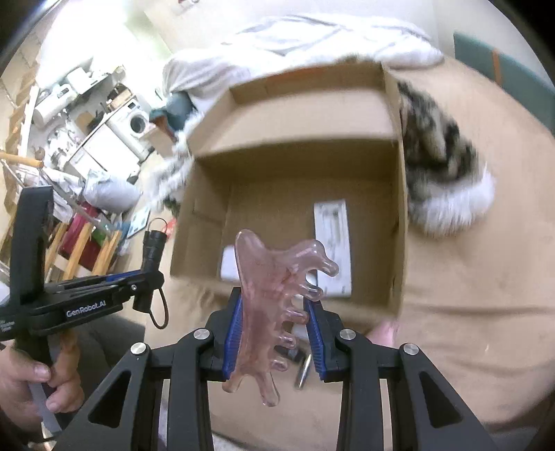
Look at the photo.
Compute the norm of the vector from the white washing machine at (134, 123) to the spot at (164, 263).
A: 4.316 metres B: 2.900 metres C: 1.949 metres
B
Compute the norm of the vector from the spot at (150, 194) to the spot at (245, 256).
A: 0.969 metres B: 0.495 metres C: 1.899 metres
B
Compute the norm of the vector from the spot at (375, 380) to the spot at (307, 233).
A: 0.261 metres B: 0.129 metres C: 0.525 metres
A
